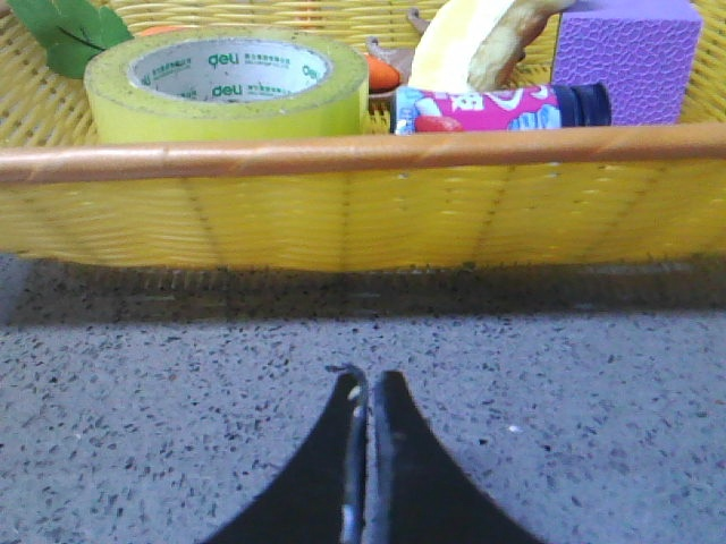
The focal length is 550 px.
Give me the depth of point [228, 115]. 19.0 cm.
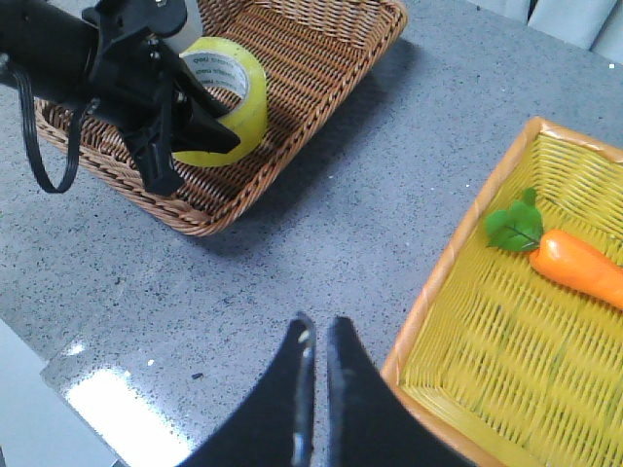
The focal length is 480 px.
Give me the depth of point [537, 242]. 40.1 cm.
